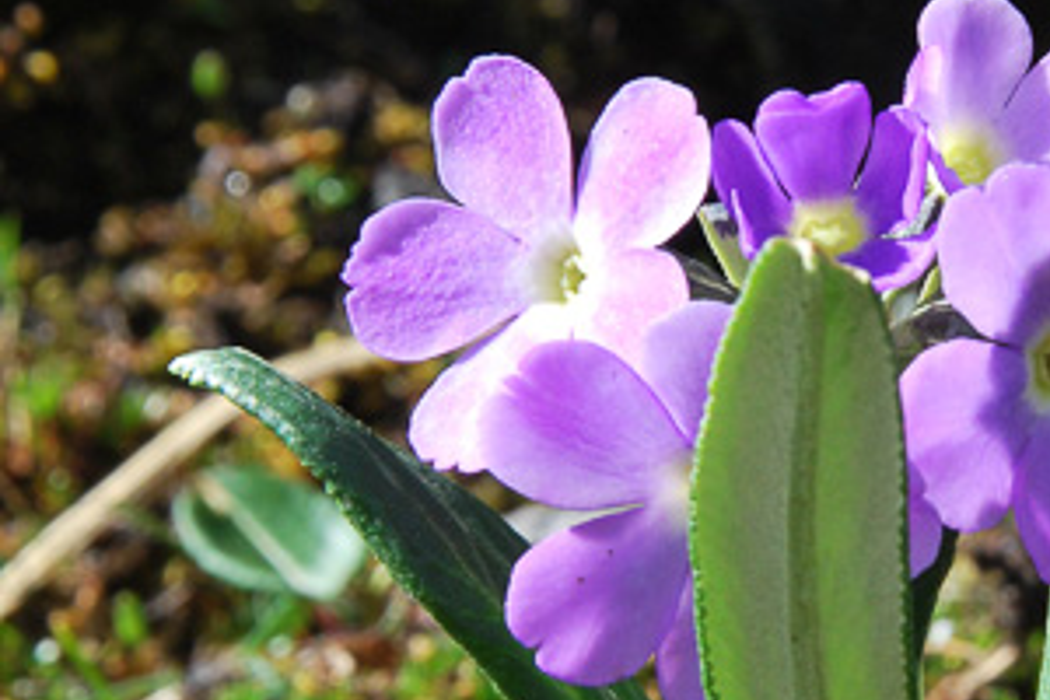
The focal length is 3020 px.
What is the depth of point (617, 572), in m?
0.219
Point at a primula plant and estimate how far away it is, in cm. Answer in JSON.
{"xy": [831, 565], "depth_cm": 21.4}
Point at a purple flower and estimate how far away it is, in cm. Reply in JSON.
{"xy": [617, 498], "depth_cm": 21.8}
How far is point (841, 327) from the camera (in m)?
0.203
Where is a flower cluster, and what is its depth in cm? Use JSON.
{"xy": [897, 208], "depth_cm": 22.2}
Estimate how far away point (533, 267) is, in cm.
22.8
